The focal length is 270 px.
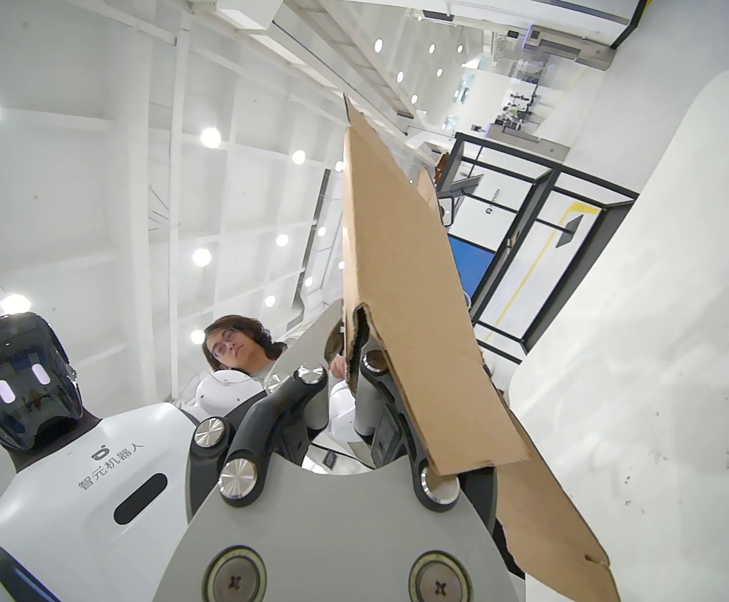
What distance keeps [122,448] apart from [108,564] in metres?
0.128

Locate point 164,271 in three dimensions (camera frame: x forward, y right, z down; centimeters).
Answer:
(308.0, -206.1, -23.4)

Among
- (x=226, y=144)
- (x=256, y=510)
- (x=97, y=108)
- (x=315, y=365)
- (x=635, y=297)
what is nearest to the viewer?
(x=256, y=510)

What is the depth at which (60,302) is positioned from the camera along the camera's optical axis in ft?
7.721

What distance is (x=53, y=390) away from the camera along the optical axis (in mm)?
419

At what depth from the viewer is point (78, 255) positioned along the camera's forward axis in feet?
7.705

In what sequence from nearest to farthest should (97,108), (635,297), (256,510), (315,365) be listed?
(256,510) < (315,365) < (635,297) < (97,108)

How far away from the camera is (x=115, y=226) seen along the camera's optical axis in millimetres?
2497

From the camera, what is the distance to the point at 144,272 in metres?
2.792

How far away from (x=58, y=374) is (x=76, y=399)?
0.169 feet

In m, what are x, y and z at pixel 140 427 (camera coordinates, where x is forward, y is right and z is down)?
(0.384, -0.296, 0.194)

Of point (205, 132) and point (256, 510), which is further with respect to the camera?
point (205, 132)

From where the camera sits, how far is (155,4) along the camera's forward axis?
2153 mm

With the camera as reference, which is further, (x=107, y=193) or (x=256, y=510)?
(x=107, y=193)

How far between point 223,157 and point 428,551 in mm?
3784

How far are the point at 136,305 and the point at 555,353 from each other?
350.1cm

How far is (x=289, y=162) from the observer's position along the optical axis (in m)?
3.927

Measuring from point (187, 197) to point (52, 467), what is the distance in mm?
3277

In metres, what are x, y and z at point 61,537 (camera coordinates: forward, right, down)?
(0.258, -0.306, 0.265)

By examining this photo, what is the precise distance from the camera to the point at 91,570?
0.256m

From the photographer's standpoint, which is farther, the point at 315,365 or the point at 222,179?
the point at 222,179

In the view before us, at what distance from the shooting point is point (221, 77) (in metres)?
2.809

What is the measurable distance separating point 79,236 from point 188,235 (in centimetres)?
100.1
